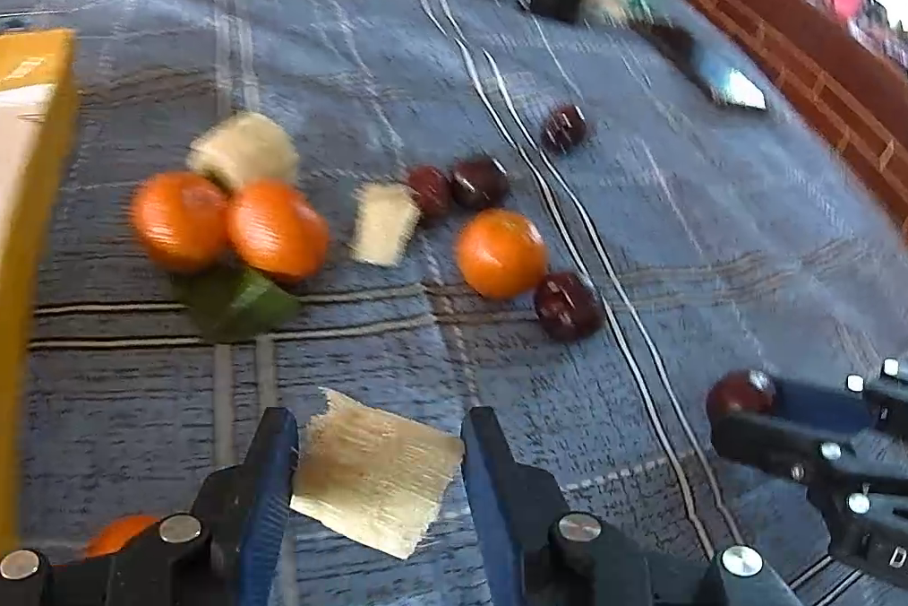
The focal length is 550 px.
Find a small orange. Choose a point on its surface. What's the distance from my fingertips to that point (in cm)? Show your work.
Where the fingertips would meet: pixel (378, 421), depth: about 13.1 cm
Small orange: pixel (499, 247), depth: about 20.1 cm
Forward = object depth - fingertip depth = 20.1 - 13.1 = 7.0 cm
Right of the fingertips: about 4.5 cm
Down from the fingertips: about -4.6 cm
Straight-line distance = sqrt(forward^2 + right^2 + down^2) = sqrt(7.0^2 + 4.5^2 + (-4.6)^2) = 9.5 cm
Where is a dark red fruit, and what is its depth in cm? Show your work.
Location: (569, 312)
Edges: (553, 273), (579, 338)
Apparent size = sqrt((579 - 553)^2 + (338 - 273)^2) = 70 px
True size: about 2.6 cm
Distance = focal length * true size / apparent size = 550 * 2.6 / 70 = 20.4 cm
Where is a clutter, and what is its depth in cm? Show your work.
Location: (374, 474)
Edges: (304, 449), (440, 502)
Apparent size = sqrt((440 - 304)^2 + (502 - 449)^2) = 146 px
True size: about 3.2 cm
Distance = focal length * true size / apparent size = 550 * 3.2 / 146 = 12.1 cm
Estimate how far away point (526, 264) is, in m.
0.202
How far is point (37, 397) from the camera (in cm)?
15.6
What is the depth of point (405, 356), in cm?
19.2
